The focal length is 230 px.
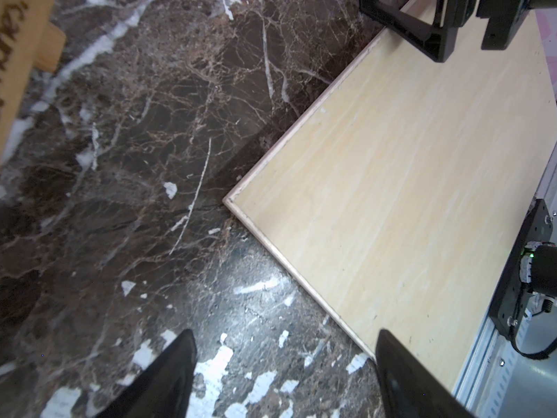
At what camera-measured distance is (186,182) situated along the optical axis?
5.34 inches

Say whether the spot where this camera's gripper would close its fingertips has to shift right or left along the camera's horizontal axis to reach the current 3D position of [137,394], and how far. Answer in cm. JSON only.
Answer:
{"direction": "left", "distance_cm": 4.0}

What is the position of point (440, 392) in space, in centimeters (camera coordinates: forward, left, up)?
(6.2, -4.4, -4.6)

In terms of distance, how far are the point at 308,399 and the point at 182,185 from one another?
0.568ft

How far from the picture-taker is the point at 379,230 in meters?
0.196

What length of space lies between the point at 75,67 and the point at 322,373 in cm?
23.7

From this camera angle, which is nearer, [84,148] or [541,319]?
[84,148]

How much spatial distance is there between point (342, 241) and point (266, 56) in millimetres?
133

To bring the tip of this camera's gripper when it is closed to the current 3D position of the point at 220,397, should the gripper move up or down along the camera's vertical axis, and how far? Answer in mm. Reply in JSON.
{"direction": "down", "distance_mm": 61}

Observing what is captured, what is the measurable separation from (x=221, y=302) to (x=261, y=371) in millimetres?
57

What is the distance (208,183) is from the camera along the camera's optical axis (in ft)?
0.462

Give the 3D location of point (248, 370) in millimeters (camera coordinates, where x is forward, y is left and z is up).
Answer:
(156, 20, -100)

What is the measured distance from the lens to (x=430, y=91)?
0.217 m

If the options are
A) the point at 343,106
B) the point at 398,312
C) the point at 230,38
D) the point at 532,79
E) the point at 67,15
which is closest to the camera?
the point at 67,15

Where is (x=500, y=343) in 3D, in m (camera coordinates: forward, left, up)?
(0.312, -0.306, -0.173)

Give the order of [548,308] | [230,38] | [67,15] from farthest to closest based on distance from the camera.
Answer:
[548,308] > [230,38] > [67,15]

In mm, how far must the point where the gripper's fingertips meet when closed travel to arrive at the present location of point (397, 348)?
42

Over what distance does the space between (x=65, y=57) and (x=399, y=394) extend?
190 millimetres

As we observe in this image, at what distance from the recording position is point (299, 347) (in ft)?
0.568

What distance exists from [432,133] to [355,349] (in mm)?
200

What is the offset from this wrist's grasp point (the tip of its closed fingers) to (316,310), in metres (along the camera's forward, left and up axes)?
(0.083, -0.027, -0.023)

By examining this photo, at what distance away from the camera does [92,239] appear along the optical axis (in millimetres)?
118

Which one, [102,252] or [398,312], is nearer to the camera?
[102,252]

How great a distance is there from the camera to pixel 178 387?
0.080 metres

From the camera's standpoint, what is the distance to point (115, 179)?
121mm

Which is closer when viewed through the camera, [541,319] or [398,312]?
[398,312]

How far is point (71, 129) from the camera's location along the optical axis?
11.3 centimetres
